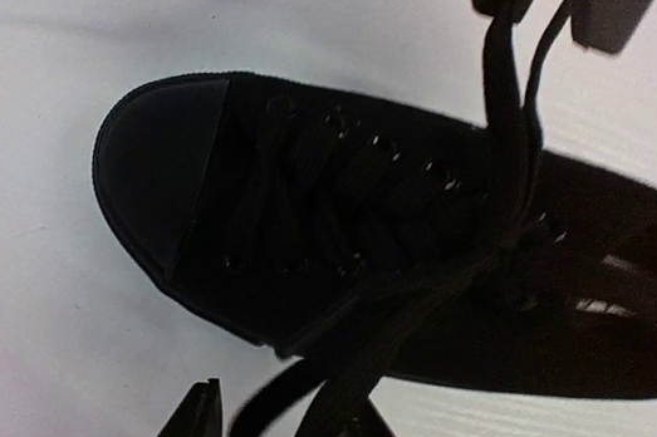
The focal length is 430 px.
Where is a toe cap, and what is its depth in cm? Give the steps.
Position in the image: (156, 138)
Edge pixels: (125, 243), (172, 82)
Size in the image = √((172 - 125)² + (243 - 82)²) = 168 px
Physical size ≈ 5.8 cm
Depth = focal length × physical size / size in the image = 430 × 5.8 / 168 = 14.8 cm
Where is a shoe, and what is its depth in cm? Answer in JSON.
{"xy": [371, 237], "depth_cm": 10.9}
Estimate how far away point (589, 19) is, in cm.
6.4
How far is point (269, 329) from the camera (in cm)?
12.5
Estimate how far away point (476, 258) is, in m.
0.095
